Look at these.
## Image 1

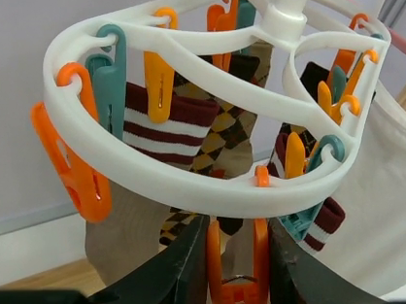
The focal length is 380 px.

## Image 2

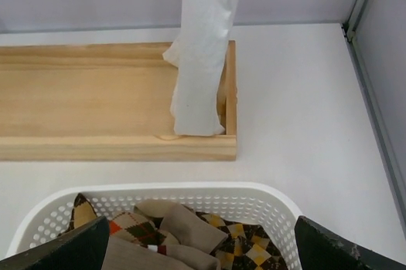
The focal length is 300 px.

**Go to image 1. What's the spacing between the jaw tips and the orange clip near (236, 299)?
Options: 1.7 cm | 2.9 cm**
2.9 cm

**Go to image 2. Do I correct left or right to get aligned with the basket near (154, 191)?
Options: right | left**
left

